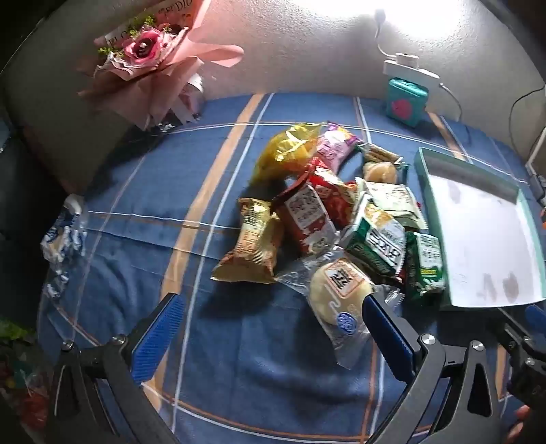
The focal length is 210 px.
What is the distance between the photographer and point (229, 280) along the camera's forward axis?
192mm

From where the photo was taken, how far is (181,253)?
23.9 centimetres

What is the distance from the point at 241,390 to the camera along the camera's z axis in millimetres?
158

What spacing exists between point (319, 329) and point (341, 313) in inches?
1.94

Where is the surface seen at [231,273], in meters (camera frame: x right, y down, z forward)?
(-0.037, 0.036, 0.190)

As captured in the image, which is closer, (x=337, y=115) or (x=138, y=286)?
(x=138, y=286)

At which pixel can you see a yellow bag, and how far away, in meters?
[287,150], 0.204 meters

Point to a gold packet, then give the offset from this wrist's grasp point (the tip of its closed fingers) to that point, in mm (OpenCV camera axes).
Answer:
[253,243], offset (-17, -27, 59)

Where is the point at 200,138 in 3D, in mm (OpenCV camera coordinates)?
(-137, -184, 358)

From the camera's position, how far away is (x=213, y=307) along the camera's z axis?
203 millimetres

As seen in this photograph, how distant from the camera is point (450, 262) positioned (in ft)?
0.600

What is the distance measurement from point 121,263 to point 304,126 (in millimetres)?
303

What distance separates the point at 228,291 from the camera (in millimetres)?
210

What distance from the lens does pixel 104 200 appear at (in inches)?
12.83

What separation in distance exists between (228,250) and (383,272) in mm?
164

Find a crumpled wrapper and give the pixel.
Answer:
(61, 239)

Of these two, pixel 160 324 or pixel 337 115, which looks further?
pixel 337 115

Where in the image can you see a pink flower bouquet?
(150, 58)

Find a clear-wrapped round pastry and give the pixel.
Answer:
(336,294)

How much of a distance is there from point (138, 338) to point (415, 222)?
0.260 metres

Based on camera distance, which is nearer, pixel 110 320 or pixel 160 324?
pixel 160 324

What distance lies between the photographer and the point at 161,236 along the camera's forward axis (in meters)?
0.256
